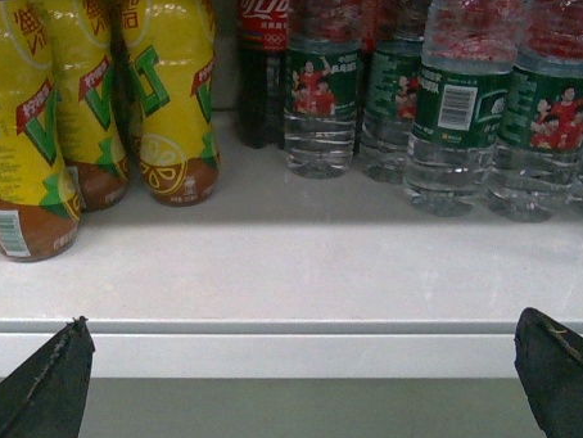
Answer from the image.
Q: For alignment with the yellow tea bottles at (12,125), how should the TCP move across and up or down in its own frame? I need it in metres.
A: The gripper should go 0.153 metres to the left and 0.035 metres down.
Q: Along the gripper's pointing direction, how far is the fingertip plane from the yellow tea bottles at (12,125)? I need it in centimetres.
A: Roughly 22.3 centimetres.
